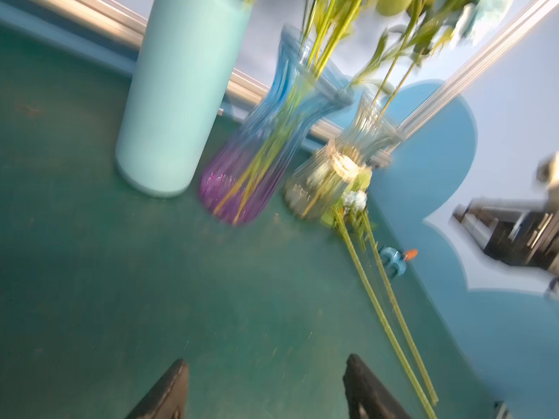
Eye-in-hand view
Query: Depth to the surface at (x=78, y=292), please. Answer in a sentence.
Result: The camera sees the surface at (x=78, y=292) at a depth of 0.200 m.
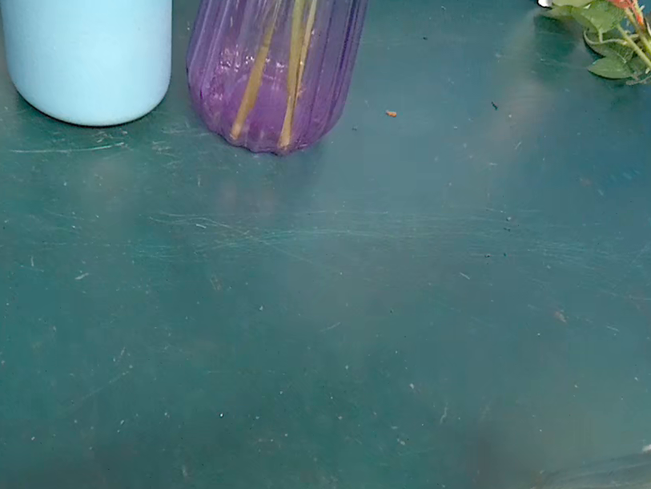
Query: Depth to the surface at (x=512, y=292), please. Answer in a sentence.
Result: The camera sees the surface at (x=512, y=292) at a depth of 0.331 m.
